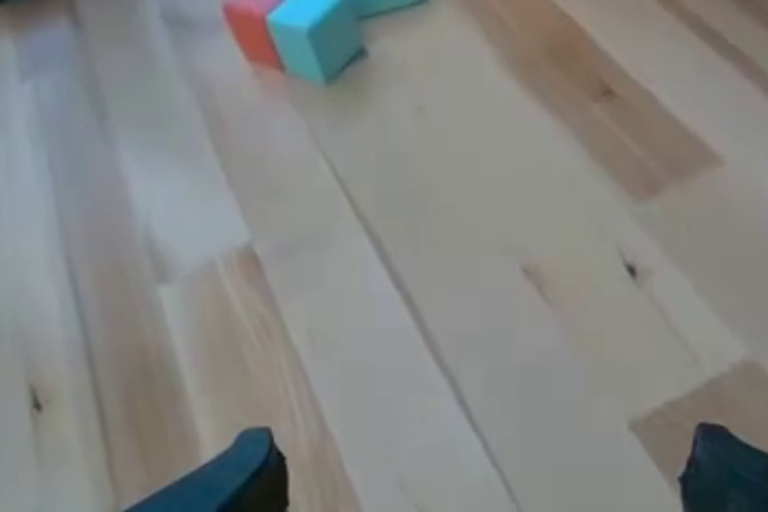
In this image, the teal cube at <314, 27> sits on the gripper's left.
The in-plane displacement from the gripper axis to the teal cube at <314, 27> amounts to 58 mm to the left and 80 mm up.
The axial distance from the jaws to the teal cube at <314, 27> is 259 mm.
